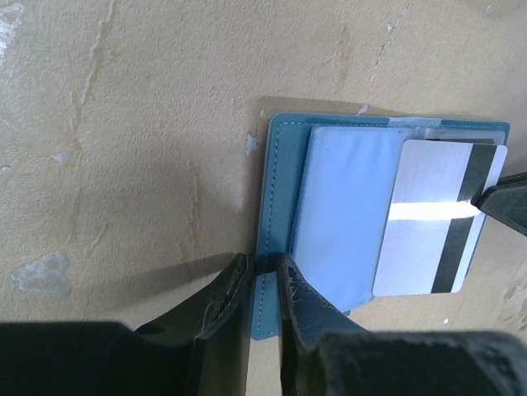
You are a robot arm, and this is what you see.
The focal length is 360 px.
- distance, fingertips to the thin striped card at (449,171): 10.1 cm.
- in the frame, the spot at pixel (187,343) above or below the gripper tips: Below.
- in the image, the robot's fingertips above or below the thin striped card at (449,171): Below.
